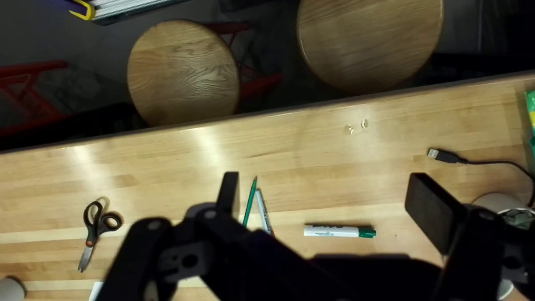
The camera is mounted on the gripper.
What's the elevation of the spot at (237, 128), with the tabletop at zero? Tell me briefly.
It's 0.0 cm up.

